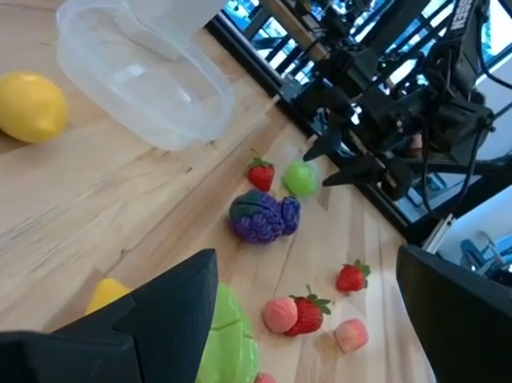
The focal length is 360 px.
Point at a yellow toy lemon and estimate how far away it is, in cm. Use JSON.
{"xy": [26, 103], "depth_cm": 21.6}
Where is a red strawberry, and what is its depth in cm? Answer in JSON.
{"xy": [351, 282], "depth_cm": 43.4}
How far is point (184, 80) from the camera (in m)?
0.458
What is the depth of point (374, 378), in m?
0.364
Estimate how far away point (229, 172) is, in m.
0.409
